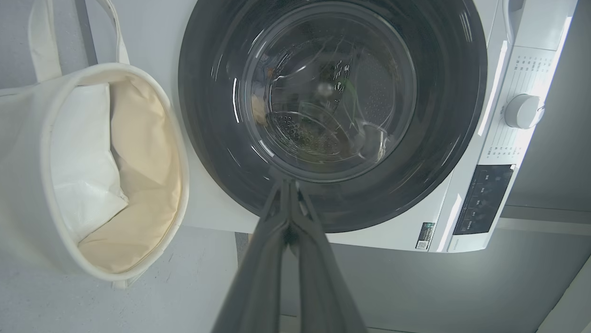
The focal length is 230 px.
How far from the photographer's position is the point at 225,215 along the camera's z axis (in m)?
0.523

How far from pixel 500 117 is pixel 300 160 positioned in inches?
14.54

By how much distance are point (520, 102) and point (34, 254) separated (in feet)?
2.520

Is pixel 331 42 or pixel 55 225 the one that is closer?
pixel 55 225

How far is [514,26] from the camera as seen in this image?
13.06 inches

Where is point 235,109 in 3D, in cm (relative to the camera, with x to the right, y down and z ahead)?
(-11.4, -10.7, 43.3)

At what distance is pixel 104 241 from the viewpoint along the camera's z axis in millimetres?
378

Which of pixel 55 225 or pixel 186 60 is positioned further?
pixel 186 60

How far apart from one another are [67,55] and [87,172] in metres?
0.223

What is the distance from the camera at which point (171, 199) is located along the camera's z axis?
0.469 meters

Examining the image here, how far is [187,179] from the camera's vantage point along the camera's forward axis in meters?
0.478

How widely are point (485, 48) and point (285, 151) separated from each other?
1.189 feet

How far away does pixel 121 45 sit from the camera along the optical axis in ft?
1.067

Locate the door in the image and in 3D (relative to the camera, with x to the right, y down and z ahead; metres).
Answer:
(443, 91), at (0.234, -0.118, 0.362)

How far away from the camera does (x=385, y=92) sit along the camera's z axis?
400mm

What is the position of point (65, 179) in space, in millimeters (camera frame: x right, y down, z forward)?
(-375, 22, 364)

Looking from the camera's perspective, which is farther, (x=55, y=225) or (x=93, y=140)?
(x=93, y=140)

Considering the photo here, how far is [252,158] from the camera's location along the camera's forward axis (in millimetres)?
454
